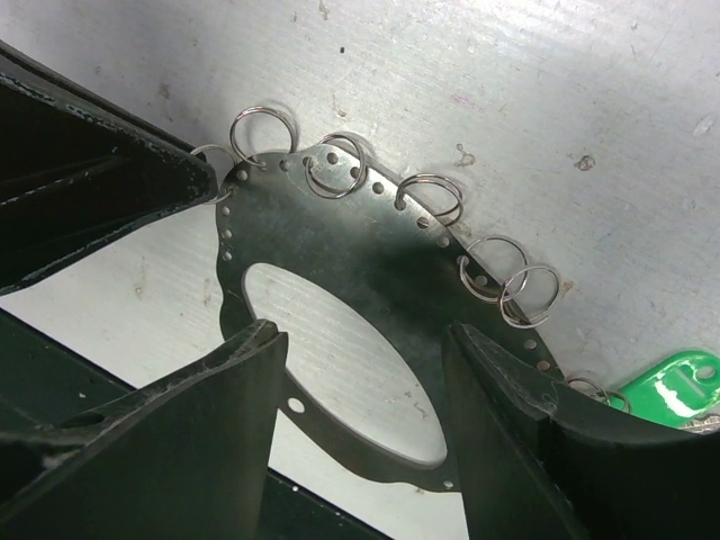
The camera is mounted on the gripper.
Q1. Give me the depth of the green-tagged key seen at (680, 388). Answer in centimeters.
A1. 16.4cm.

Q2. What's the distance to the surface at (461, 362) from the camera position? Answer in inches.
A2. 4.7in.

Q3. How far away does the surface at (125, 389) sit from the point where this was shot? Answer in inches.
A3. 10.1in.

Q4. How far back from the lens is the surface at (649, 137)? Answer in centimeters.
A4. 14.2cm.

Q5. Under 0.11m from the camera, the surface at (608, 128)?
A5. No.

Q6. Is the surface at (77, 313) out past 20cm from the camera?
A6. Yes.

